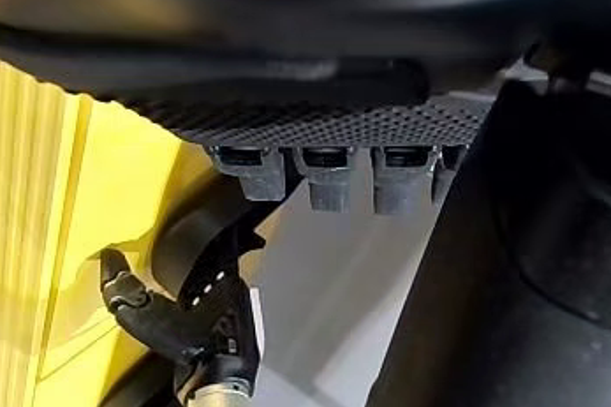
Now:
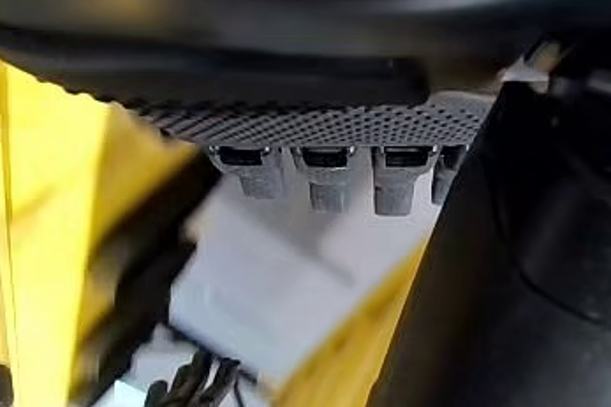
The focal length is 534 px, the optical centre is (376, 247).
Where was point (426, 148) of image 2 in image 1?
on the gripper
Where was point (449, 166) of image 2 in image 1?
on the gripper
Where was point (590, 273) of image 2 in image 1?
on the gripper
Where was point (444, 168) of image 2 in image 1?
on the gripper
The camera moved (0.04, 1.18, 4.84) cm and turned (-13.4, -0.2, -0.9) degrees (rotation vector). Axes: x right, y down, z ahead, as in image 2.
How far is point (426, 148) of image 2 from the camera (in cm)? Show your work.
Match in image 1: it moves with the camera, so can't triangulate
Estimated depth ~ 9.6 cm
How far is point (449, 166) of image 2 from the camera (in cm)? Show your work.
Match in image 1: it moves with the camera, so can't triangulate
Estimated depth ~ 10.6 cm
